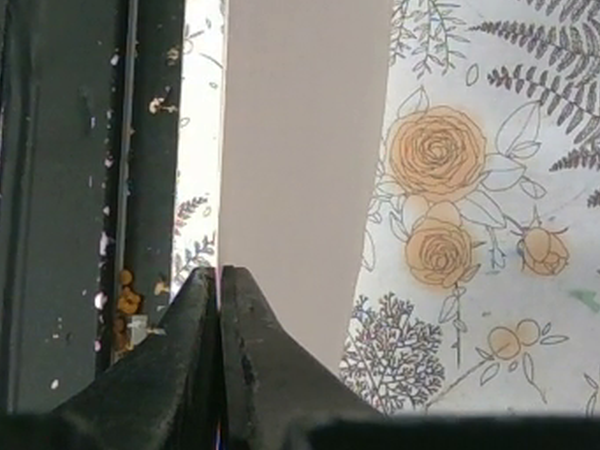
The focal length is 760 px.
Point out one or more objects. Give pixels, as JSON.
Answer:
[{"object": "letter", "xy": [301, 78]}]

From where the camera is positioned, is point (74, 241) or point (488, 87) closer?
point (488, 87)

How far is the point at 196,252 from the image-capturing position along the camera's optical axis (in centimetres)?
33.6

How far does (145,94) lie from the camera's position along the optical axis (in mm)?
355

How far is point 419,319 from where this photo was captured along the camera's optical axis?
315 mm

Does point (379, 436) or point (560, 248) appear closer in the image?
point (379, 436)

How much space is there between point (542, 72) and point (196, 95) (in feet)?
0.49

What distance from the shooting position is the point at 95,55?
35.5 centimetres

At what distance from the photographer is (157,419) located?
0.251ft

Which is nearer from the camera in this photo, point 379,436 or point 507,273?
point 379,436

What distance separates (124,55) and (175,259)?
0.338 ft

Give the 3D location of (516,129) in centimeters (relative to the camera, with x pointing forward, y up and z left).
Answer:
(31.6, 3.9, -8.7)

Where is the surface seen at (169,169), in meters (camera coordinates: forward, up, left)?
(0.349, 0.026, 0.061)

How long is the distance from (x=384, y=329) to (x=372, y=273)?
0.076 ft

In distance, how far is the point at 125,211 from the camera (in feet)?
1.16

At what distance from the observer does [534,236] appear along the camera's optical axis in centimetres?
31.0

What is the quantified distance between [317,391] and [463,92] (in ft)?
0.83

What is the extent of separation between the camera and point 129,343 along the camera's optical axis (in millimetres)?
351
